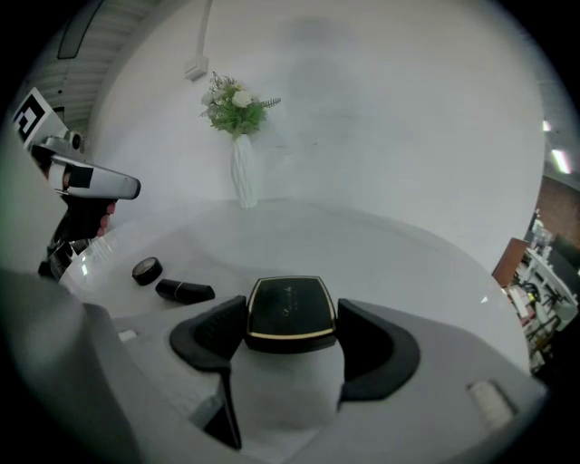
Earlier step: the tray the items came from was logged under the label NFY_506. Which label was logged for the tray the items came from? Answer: The tray was logged under the label NFY_506.
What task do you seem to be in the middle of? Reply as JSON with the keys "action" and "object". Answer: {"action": "gripping or handling an item at the table", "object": "black case with gold trim"}
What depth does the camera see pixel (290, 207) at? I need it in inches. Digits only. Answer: 16
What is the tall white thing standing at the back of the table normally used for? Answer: It is normally used for holding flowers.
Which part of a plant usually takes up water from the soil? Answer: The roots usually take up water from the soil.
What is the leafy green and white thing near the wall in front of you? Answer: A bunch of flowers
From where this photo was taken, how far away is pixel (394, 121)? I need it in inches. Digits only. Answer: 11
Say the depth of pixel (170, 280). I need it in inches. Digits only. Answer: 5
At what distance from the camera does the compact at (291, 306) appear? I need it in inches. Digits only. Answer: 4
